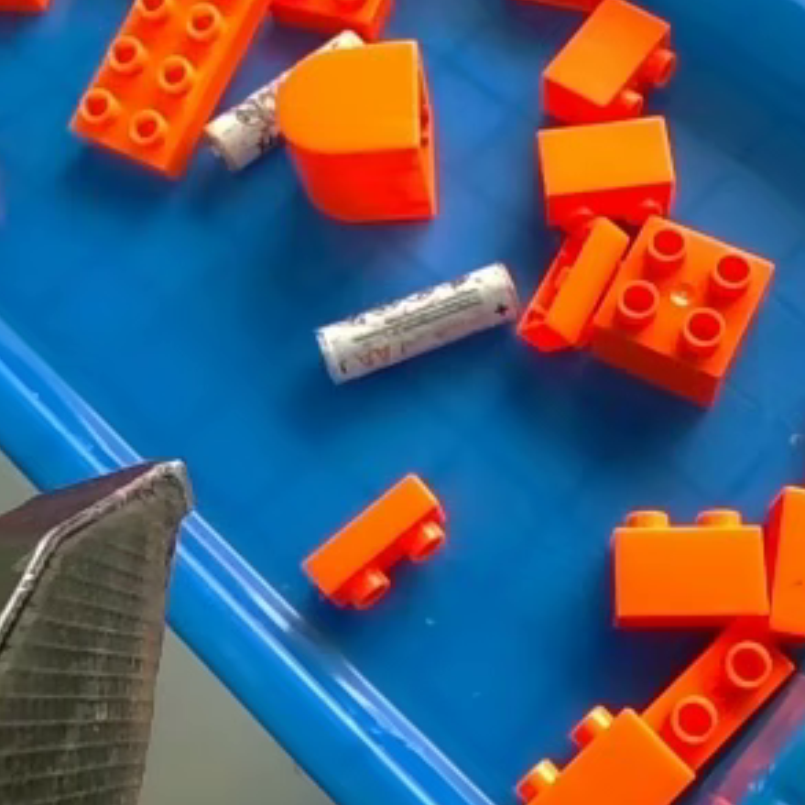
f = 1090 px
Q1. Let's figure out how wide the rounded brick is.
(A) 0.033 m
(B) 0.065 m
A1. A

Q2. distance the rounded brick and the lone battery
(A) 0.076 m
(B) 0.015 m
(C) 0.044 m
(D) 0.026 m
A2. C

